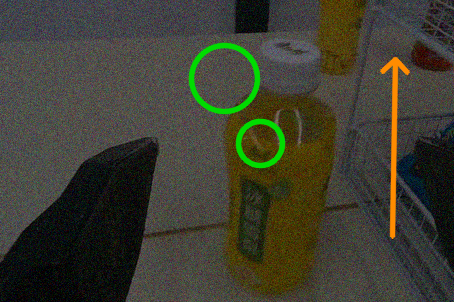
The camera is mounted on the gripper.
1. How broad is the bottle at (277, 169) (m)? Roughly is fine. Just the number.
0.05
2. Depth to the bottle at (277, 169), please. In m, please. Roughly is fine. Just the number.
0.18
